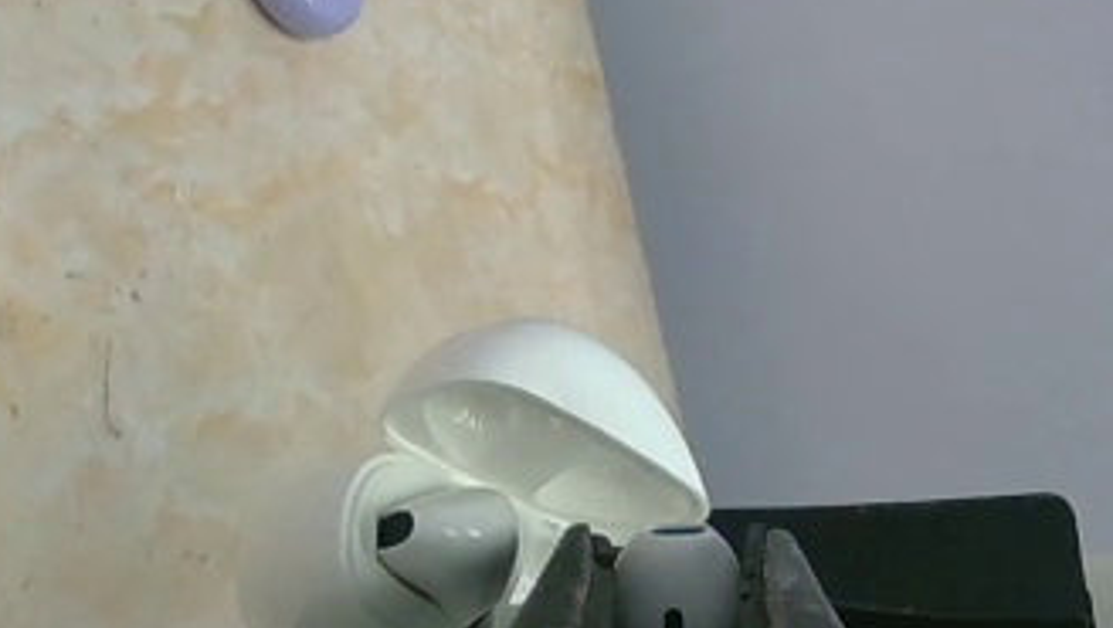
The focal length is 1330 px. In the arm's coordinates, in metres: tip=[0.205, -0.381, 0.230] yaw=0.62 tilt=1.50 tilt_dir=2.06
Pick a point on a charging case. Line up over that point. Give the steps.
Charging case: pixel (527, 412)
Going straight down, the gripper lands at: (684, 559)
Offset right in the picture ≈ -0.018 m
Offset up in the picture ≈ 0.013 m
Picture right, in the arm's axes = (cos(yaw), sin(yaw)) = (cos(0.62), sin(0.62)) = (0.814, 0.581)
Picture up, in the arm's axes = (-sin(yaw), cos(yaw)) = (-0.581, 0.814)
Move = offset right * picture right + offset up * picture up = -0.018 * (0.814, 0.581) + 0.013 * (-0.581, 0.814) = (-0.022, 0.000) m
Goal = tip + move = (0.205, -0.381) + (-0.022, 0.000) = (0.183, -0.381) m
Distance to move = sqrt((-0.022)^2 + 0.000^2) = 0.022 m
Already lined up (within 0.02 m)? 0.022 >= 0.02, so no
